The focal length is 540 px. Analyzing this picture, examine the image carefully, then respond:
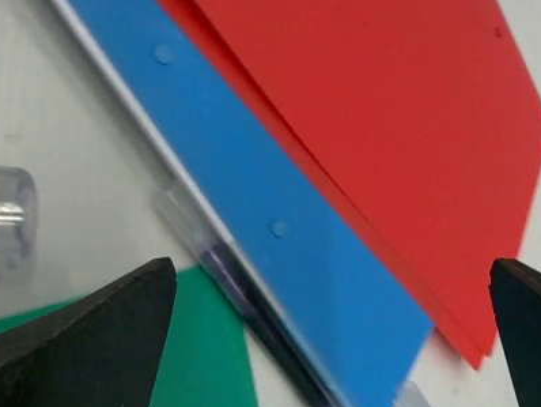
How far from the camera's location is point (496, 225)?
1.199 ft

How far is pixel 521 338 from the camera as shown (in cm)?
11.9

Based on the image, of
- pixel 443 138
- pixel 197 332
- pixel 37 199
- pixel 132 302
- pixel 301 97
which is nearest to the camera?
pixel 132 302

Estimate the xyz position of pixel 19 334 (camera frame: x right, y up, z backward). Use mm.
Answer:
(-43, -23, -99)

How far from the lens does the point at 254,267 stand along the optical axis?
0.740ft

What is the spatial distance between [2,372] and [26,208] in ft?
0.388

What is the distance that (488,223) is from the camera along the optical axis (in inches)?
14.09

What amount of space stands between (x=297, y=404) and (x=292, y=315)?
4.7cm

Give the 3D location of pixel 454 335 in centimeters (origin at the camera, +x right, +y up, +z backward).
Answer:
(11.1, -8.0, -31.4)

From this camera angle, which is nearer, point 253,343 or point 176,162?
point 176,162

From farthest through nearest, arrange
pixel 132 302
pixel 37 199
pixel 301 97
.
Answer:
1. pixel 301 97
2. pixel 37 199
3. pixel 132 302

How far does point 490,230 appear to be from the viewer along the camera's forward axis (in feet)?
1.175

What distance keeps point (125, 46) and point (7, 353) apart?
5.59 inches

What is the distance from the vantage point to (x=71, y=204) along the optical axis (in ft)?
0.654

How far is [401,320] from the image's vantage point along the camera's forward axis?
28.3 cm

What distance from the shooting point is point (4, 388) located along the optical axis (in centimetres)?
8.0

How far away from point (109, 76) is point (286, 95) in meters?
0.084

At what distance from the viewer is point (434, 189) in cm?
31.9

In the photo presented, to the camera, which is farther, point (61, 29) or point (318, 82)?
point (318, 82)

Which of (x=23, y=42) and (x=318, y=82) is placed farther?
(x=318, y=82)

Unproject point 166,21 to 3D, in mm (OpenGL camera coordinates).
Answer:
(-41, 73, -219)

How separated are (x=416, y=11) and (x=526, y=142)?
0.164 m

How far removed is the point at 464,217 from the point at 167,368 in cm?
21.4
